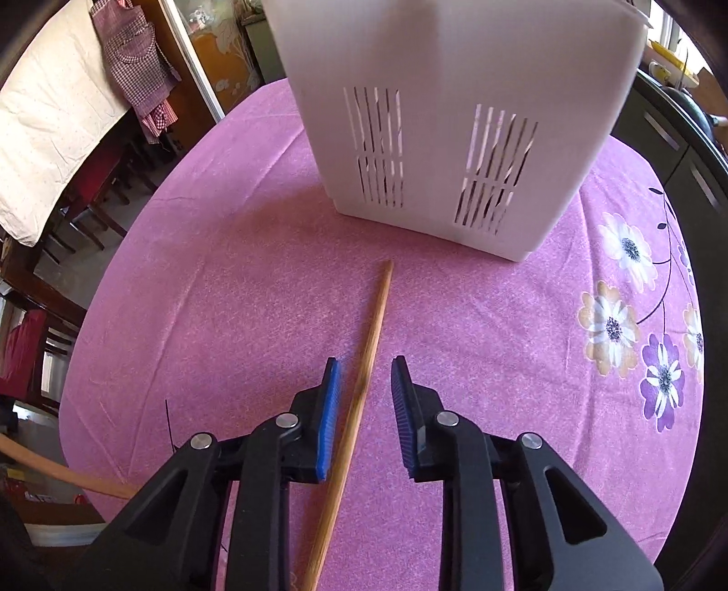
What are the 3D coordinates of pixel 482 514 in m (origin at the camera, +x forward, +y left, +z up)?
(0.043, -0.026, -0.046)

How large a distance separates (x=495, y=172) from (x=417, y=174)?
0.126ft

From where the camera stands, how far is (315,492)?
0.12 metres

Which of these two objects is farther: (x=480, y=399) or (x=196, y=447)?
(x=480, y=399)

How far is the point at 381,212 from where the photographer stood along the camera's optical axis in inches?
6.45

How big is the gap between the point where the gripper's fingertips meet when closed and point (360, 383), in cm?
0.9

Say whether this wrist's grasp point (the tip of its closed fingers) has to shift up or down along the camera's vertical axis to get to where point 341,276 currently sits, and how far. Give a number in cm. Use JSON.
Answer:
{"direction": "up", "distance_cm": 5.1}

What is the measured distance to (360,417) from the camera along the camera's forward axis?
129 mm

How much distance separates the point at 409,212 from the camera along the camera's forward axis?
15.3 cm

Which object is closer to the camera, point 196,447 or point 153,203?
point 196,447

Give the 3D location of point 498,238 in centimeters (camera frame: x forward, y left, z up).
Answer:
(14.1, -7.6, 3.4)

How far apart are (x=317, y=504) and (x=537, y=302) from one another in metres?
0.17

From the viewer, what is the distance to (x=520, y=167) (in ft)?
0.31

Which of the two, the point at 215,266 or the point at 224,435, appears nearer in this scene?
the point at 224,435

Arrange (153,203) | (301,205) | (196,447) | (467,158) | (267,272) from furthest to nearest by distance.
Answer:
1. (153,203)
2. (301,205)
3. (267,272)
4. (467,158)
5. (196,447)

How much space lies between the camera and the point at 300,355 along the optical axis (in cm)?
14.8

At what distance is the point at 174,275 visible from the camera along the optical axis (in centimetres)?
18.5

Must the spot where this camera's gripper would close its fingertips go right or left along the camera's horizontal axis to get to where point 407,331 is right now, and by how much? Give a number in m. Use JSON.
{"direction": "right", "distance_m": 0.023}

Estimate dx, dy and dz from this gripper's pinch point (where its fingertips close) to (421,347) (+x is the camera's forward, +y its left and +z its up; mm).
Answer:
(13, -30, 12)

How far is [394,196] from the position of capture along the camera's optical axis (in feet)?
0.47

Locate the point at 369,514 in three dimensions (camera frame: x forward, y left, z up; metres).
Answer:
(0.110, -0.004, -0.107)

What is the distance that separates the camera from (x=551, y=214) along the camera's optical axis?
10.6 cm

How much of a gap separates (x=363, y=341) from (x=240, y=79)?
1541 mm

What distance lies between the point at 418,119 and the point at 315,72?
0.05 metres

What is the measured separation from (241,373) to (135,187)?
2.42 meters

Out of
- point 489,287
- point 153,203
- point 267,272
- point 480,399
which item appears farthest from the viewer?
point 153,203

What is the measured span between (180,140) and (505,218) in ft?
4.94
